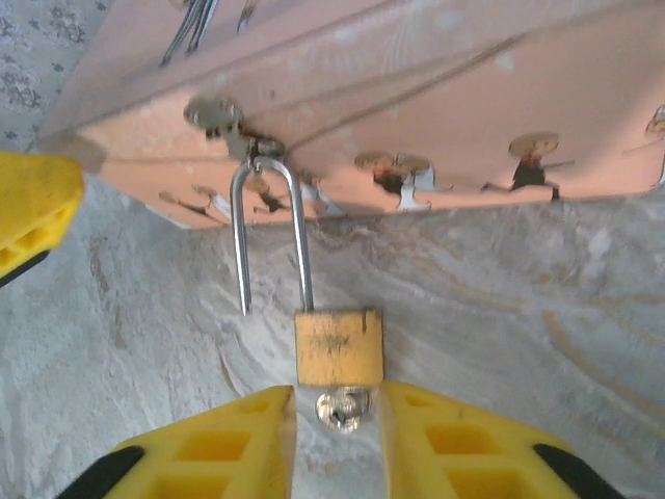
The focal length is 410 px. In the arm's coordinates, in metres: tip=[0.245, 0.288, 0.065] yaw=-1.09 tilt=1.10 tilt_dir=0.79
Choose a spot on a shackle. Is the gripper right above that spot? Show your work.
Shackle: pixel (302, 255)
Going straight down, the gripper lands at: (416, 429)
Error right in the image ~ -0.022 m
Error up in the image ~ 0.055 m
Image right, in the arm's axes = (cos(yaw), sin(yaw)) = (cos(-1.09), sin(-1.09)) = (0.462, -0.887)
Image up, in the arm's axes = (-sin(yaw), cos(yaw)) = (0.887, 0.462)
Move = error right * image right + error up * image up = -0.022 * (0.462, -0.887) + 0.055 * (0.887, 0.462) = (0.039, 0.045) m
Target = tip + move = (0.245, 0.288) + (0.039, 0.045) = (0.284, 0.333) m
Length of the move = sqrt(0.039**2 + 0.045**2) = 0.060 m
Lined up (within 0.02 m)? 0.060 >= 0.02, so no
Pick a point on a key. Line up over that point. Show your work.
Key: pixel (341, 408)
Going straight down, the gripper lands at: (416, 429)
Error right in the image ~ -0.025 m
Error up in the image ~ 0.008 m
Image right, in the arm's axes = (cos(yaw), sin(yaw)) = (cos(-1.09), sin(-1.09)) = (0.462, -0.887)
Image up, in the arm's axes = (-sin(yaw), cos(yaw)) = (0.887, 0.462)
Move = error right * image right + error up * image up = -0.025 * (0.462, -0.887) + 0.008 * (0.887, 0.462) = (-0.004, 0.026) m
Target = tip + move = (0.245, 0.288) + (-0.004, 0.026) = (0.241, 0.314) m
Length of the move = sqrt((-0.004)**2 + 0.026**2) = 0.026 m
Lined up already (within 0.02 m)? 0.026 >= 0.02, so no
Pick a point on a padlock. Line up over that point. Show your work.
Padlock: pixel (338, 346)
Going straight down, the gripper lands at: (416, 429)
Error right in the image ~ -0.016 m
Error up in the image ~ 0.024 m
Image right, in the arm's axes = (cos(yaw), sin(yaw)) = (cos(-1.09), sin(-1.09)) = (0.462, -0.887)
Image up, in the arm's axes = (-sin(yaw), cos(yaw)) = (0.887, 0.462)
Move = error right * image right + error up * image up = -0.016 * (0.462, -0.887) + 0.024 * (0.887, 0.462) = (0.014, 0.025) m
Target = tip + move = (0.245, 0.288) + (0.014, 0.025) = (0.259, 0.313) m
Length of the move = sqrt(0.014**2 + 0.025**2) = 0.029 m
Lined up already (within 0.02 m)? 0.029 >= 0.02, so no
